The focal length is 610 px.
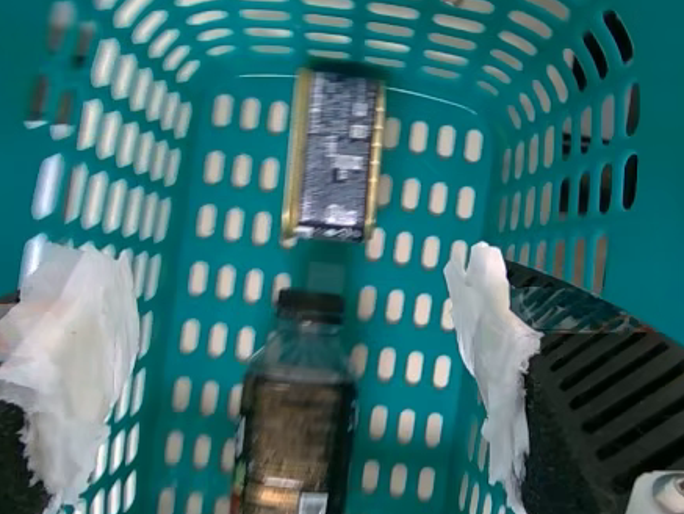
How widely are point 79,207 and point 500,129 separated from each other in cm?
25.1

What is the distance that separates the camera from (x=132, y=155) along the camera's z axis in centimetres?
32.4

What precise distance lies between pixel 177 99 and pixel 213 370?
0.557 ft

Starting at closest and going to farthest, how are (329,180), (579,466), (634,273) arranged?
(579,466), (634,273), (329,180)

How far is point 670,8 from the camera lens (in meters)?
0.228

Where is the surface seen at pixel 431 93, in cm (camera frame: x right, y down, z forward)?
(5.7, -10.4, 39.1)

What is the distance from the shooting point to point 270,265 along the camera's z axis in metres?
0.392

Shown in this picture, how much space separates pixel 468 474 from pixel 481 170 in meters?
0.191

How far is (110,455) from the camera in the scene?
341 mm

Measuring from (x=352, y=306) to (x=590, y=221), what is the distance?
0.545 feet

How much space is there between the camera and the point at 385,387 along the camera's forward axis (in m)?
0.393

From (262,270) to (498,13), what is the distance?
0.664 ft

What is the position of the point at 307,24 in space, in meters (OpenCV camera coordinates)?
(-0.019, -0.126, 0.336)

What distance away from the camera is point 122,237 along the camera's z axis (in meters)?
0.324

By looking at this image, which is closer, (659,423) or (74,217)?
(659,423)

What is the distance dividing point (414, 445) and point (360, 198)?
6.48 inches

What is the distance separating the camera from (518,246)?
1.127 feet

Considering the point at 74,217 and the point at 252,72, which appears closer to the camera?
the point at 74,217

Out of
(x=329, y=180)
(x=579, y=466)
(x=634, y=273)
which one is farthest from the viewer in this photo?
(x=329, y=180)

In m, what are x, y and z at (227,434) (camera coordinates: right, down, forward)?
(-0.074, 0.115, 0.392)

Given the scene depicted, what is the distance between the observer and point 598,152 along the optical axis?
0.894 ft

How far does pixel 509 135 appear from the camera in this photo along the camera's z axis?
0.374 m

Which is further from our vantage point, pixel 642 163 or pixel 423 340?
pixel 423 340
